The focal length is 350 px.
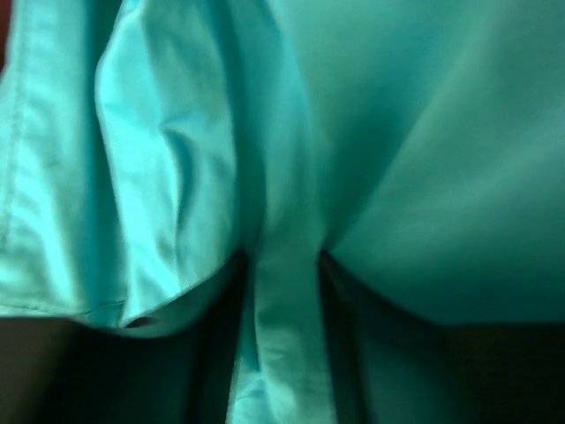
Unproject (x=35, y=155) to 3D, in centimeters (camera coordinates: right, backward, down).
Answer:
(-8.6, -11.8, -2.0)

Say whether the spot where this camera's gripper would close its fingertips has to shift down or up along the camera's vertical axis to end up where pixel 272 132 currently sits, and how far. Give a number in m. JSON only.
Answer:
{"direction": "up", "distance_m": 0.045}

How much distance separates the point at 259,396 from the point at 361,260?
0.072 m

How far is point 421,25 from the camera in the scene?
0.094 metres

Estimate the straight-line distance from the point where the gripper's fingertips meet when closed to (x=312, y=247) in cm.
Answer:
2.5

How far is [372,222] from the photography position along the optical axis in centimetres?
11.5

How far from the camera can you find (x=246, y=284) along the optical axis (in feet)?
0.429

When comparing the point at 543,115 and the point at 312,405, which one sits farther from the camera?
the point at 312,405

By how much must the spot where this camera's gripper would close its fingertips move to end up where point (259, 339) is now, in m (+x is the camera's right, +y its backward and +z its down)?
(-0.009, 0.017, 0.031)

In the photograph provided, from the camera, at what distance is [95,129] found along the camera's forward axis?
0.395ft

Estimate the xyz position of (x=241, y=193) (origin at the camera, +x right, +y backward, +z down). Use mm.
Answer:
(-16, -125, -8)

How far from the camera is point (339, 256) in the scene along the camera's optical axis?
0.403 feet

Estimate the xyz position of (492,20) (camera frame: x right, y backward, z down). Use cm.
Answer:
(5.3, -8.8, -5.0)

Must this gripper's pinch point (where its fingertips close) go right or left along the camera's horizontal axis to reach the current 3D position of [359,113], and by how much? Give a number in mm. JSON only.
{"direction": "right", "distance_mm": 24}

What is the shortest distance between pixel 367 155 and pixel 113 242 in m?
0.101

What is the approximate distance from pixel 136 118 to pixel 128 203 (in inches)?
1.22

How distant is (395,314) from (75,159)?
0.116 metres

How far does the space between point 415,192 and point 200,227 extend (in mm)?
75

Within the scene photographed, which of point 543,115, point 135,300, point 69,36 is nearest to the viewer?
point 543,115

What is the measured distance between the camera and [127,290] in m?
0.139

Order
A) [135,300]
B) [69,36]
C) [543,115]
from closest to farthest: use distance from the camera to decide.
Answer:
[543,115], [69,36], [135,300]

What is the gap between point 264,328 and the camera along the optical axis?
0.434ft

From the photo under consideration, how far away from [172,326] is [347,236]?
7.0 centimetres

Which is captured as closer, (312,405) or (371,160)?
(371,160)

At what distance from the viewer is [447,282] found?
0.111 m

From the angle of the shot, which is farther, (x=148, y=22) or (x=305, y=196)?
(x=305, y=196)

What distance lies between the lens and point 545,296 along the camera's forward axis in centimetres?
10.2
